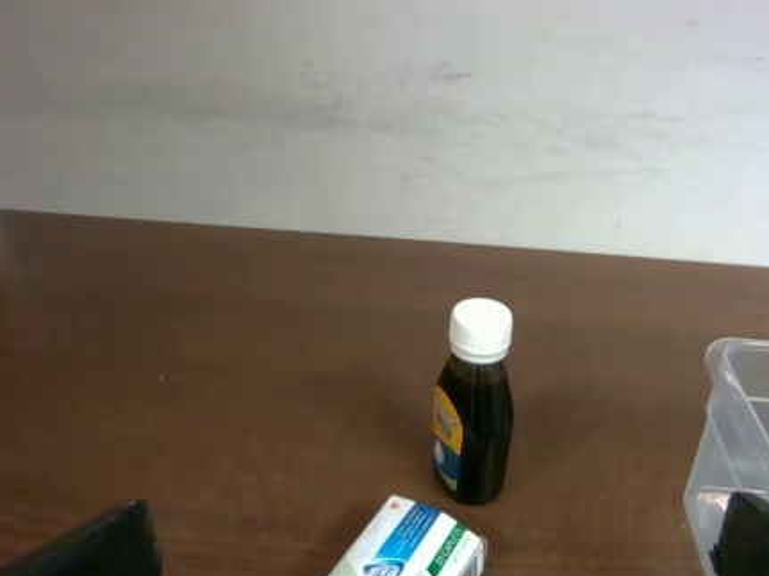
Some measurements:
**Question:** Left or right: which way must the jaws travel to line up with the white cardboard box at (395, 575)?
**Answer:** Left.

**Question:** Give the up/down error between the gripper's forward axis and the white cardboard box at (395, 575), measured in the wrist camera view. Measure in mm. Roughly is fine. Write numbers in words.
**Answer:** One hundred thirty-two millimetres down.

